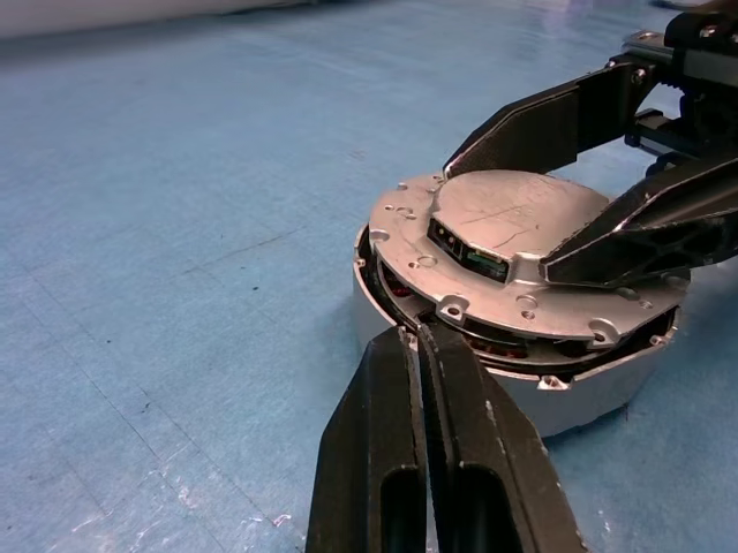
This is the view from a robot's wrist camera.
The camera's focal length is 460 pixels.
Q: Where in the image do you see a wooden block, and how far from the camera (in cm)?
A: No wooden block visible.
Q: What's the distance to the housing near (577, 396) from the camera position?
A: 11.1 centimetres.
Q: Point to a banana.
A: Not in frame.
